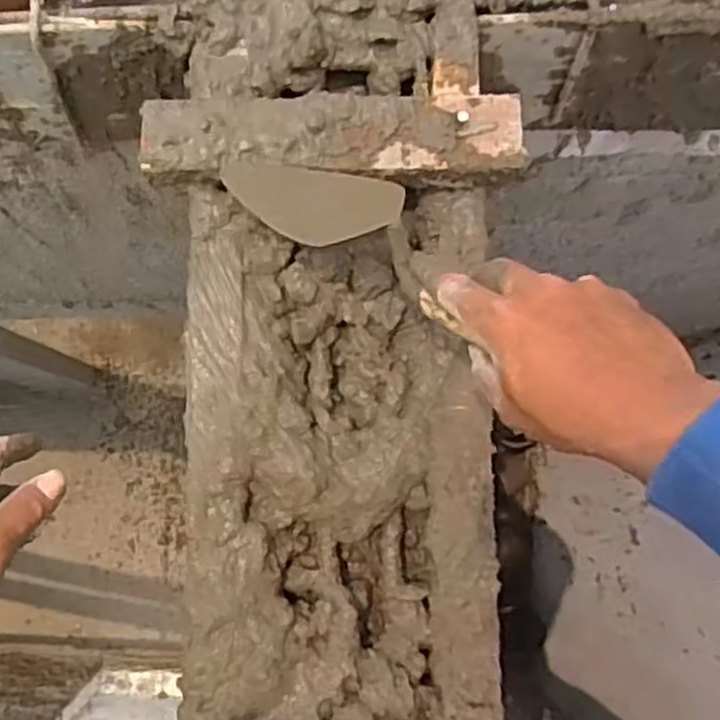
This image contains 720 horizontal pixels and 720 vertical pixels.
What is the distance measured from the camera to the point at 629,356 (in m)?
0.413

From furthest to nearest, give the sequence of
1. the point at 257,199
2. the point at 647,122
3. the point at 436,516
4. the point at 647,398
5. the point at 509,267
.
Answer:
the point at 647,122 → the point at 436,516 → the point at 257,199 → the point at 509,267 → the point at 647,398

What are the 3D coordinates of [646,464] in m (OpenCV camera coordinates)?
(0.125, 0.045, 0.385)

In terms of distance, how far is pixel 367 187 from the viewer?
1.706 ft

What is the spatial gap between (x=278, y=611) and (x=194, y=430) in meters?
0.138

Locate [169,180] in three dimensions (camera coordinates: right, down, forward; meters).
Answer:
(-0.139, -0.131, 0.573)

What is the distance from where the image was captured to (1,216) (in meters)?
1.039

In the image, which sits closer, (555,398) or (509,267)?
(555,398)

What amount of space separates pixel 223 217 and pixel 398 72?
175 mm

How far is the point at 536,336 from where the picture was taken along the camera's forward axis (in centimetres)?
42.4

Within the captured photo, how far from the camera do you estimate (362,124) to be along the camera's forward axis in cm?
56.9

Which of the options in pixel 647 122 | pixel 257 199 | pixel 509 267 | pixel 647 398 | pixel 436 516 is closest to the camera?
pixel 647 398

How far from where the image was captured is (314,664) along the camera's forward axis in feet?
1.860

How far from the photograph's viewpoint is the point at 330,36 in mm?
611

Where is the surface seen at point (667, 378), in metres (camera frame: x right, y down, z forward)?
(0.141, 0.007, 0.405)

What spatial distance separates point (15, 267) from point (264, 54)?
2.925 feet

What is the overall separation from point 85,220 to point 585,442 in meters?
0.856

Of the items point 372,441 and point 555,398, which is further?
point 372,441

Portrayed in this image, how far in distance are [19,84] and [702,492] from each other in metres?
0.602

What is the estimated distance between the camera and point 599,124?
80.1 centimetres

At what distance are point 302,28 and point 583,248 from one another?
2.826 feet

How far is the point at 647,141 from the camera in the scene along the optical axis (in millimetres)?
899

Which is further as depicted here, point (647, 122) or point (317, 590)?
point (647, 122)
